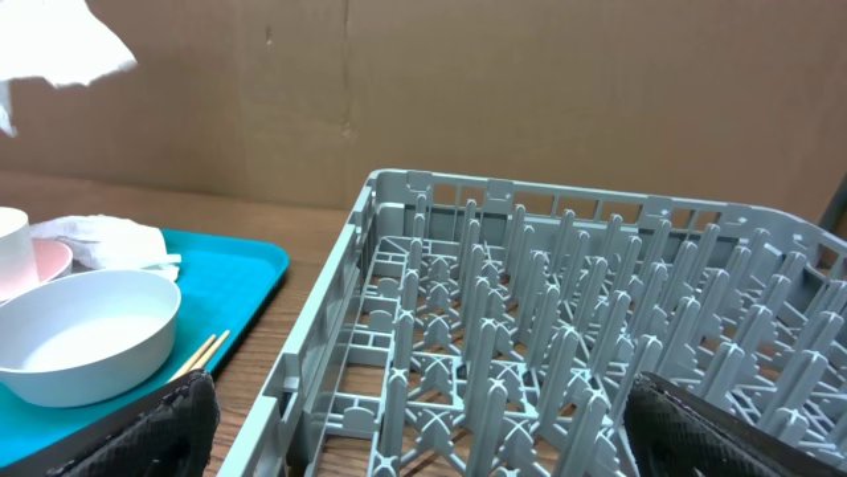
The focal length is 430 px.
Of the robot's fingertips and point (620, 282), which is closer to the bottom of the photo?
the robot's fingertips
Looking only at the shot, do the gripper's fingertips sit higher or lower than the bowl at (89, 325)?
lower
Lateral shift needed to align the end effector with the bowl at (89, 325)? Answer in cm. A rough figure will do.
left: 27
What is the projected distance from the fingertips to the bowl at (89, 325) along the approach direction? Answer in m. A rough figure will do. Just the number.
0.21
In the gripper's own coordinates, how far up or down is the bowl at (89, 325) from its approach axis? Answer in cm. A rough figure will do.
down: 14
